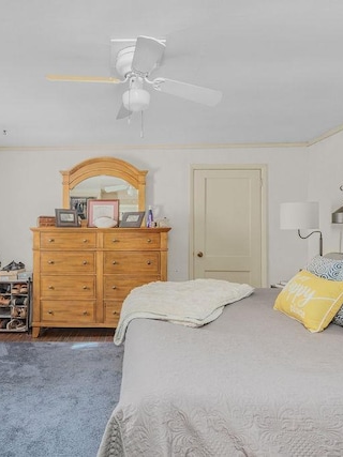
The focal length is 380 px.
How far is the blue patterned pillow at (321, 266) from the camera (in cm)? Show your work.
Opposite edges: (306, 264), (340, 270)
Physical span ≈ 21.7 cm
Span in the image = sqrt((340 - 306)^2 + (270 - 264)^2) = 35 px
Distance from the camera = focal length * physical span / span in the image = 380 * 21.7 / 35 = 235.6 cm
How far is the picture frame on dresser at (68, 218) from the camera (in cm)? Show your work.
Opposite edges: (55, 217), (78, 217)
Physical span ≈ 28.0 cm
Span in the image = 78 - 55 = 23 px
Distance from the camera = focal length * physical span / span in the image = 380 * 28.0 / 23 = 462.6 cm
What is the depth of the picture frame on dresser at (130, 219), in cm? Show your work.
Opposite edges: (121, 219), (143, 219)
Physical span ≈ 26.8 cm
Span in the image = 143 - 121 = 22 px
Distance from the camera = focal length * physical span / span in the image = 380 * 26.8 / 22 = 462.9 cm
